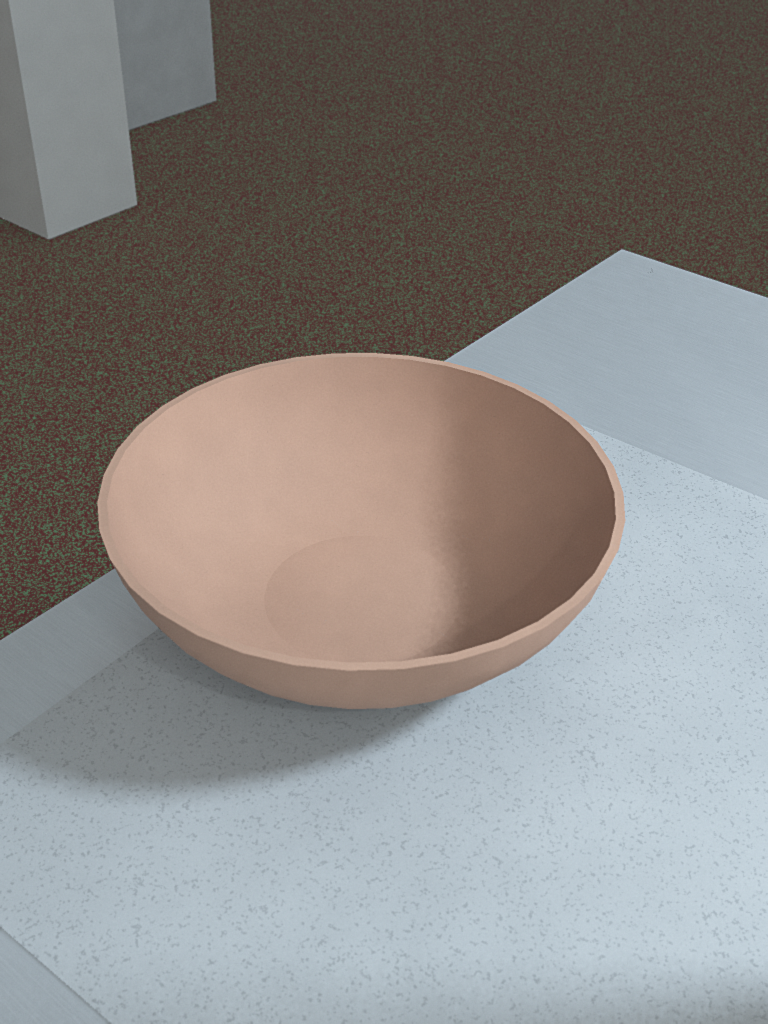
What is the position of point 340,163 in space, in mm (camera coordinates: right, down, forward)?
(-90, -720, 2419)

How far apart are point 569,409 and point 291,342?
1336mm

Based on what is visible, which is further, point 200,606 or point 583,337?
point 583,337

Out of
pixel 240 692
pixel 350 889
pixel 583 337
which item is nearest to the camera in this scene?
pixel 350 889

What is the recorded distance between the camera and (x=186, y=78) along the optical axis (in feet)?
8.547

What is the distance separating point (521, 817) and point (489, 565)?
108 millimetres

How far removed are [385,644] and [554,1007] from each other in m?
0.136

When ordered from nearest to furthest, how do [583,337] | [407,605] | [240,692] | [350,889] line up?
[350,889] < [240,692] < [407,605] < [583,337]

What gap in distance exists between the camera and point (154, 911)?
1.056 feet

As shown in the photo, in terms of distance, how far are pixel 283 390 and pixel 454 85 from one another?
2.579m

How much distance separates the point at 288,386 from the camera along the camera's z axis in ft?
1.489

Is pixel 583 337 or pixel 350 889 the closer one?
pixel 350 889

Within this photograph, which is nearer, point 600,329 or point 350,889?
point 350,889

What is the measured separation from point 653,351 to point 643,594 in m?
0.183

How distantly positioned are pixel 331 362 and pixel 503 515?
0.090 meters

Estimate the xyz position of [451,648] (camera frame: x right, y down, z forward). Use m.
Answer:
(0.023, 0.046, 0.398)

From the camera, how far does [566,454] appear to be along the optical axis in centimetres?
42.3

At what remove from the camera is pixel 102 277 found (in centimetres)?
199.0

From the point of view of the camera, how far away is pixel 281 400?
454 mm

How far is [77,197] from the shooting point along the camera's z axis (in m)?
2.109

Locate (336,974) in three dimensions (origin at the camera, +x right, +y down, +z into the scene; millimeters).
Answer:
(-13, 122, 308)

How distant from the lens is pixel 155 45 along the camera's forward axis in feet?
8.211

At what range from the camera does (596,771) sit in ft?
1.193
